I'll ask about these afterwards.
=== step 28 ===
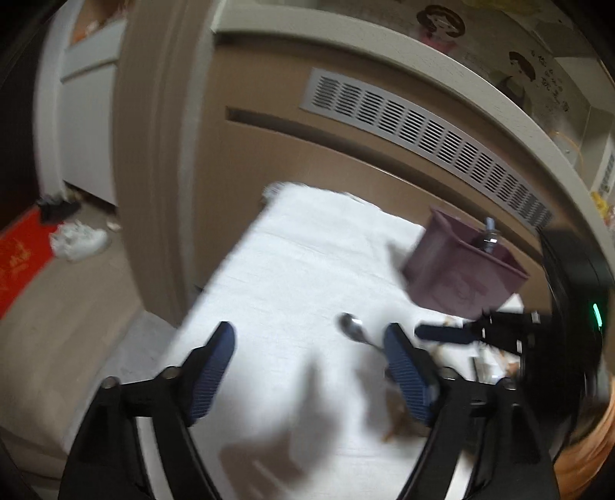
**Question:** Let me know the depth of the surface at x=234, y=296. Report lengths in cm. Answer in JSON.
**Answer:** {"result_cm": 21.0}

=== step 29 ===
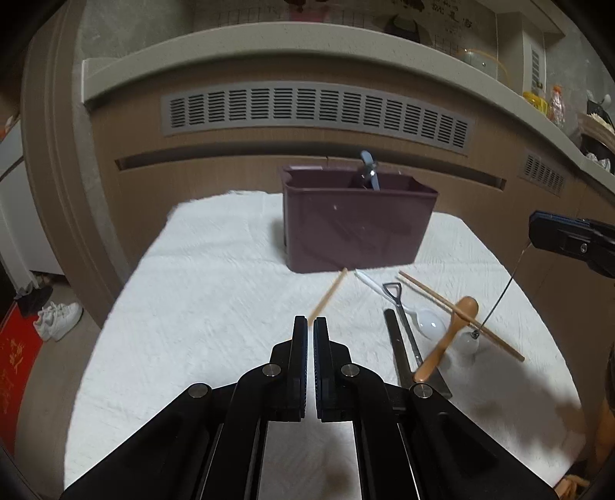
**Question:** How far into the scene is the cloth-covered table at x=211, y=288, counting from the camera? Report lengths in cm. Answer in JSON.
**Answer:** {"result_cm": 24.9}

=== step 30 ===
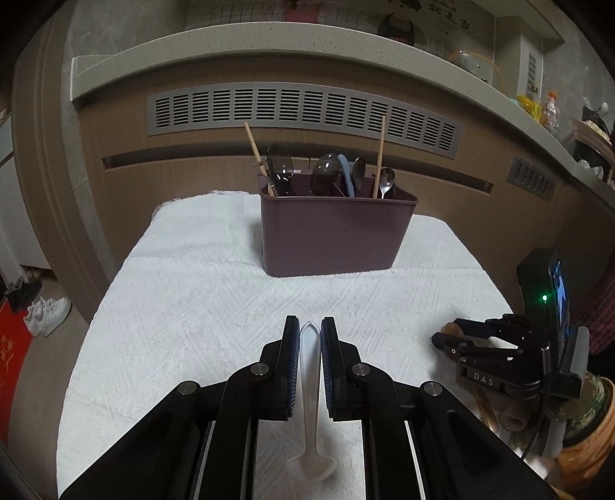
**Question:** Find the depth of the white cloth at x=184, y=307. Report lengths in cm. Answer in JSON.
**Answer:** {"result_cm": 22.9}

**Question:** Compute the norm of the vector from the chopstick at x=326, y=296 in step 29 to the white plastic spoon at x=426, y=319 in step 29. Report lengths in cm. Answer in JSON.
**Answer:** {"result_cm": 11.4}

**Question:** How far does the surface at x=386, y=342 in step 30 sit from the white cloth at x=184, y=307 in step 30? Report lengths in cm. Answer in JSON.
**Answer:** {"result_cm": 21.9}

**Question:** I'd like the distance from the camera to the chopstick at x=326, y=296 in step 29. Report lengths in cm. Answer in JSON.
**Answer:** {"result_cm": 25.4}

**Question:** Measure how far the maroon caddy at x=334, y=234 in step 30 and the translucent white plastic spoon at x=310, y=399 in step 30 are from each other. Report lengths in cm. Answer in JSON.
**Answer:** {"result_cm": 18.1}

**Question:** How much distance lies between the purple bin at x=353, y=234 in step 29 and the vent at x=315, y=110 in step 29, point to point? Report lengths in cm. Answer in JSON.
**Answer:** {"result_cm": 22.7}

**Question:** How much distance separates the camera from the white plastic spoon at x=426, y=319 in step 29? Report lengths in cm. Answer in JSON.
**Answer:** {"result_cm": 22.8}

